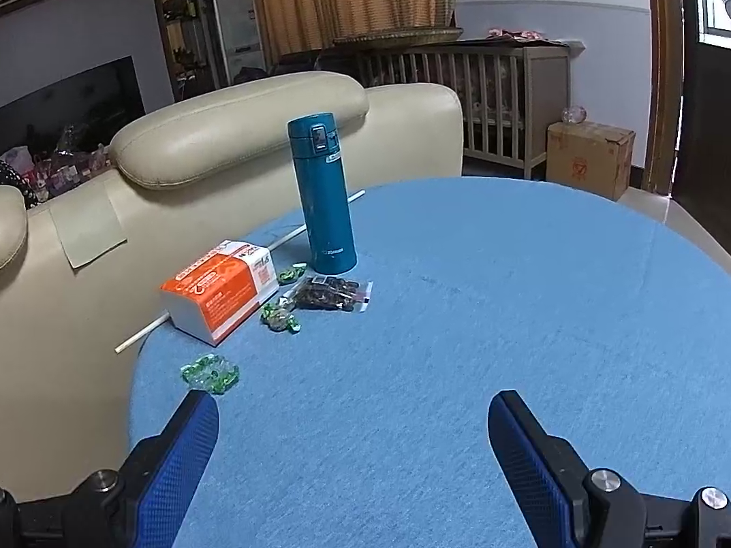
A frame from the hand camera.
**Question:** Tell me the actual length of the orange box @ (216, 293). I need it in cm.
**Answer:** 15.2 centimetres

**Question:** For this image, determine the depth of the orange box @ (216, 293). I need it in cm.
**Answer:** 47.0 centimetres

**Question:** How much is the distance from the orange box @ (216, 293) to the thin white stick @ (360, 194), in cm?
**Answer:** 43.4 centimetres

